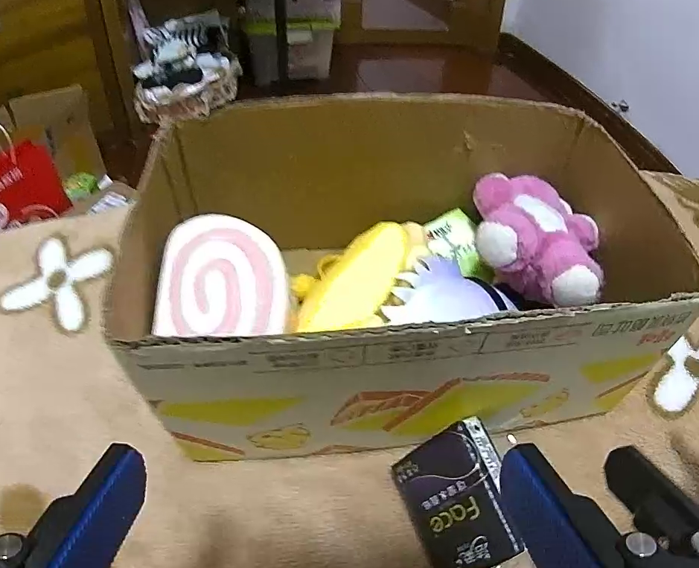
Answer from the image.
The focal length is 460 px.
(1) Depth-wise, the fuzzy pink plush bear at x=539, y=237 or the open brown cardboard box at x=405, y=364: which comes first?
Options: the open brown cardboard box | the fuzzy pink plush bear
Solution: the open brown cardboard box
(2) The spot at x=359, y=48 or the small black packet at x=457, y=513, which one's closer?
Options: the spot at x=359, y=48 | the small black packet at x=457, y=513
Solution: the small black packet at x=457, y=513
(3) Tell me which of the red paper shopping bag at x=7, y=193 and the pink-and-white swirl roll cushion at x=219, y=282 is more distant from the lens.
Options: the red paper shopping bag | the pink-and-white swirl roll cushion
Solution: the red paper shopping bag
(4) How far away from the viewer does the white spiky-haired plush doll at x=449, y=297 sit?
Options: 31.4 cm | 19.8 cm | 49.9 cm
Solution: 19.8 cm
